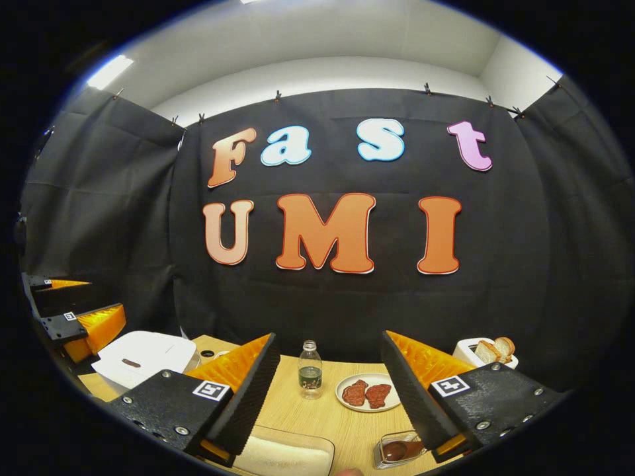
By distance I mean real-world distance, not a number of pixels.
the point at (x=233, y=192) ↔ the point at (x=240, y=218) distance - 0.142 meters
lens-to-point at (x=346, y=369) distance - 0.573 meters
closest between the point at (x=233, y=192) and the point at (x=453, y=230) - the point at (x=453, y=230)
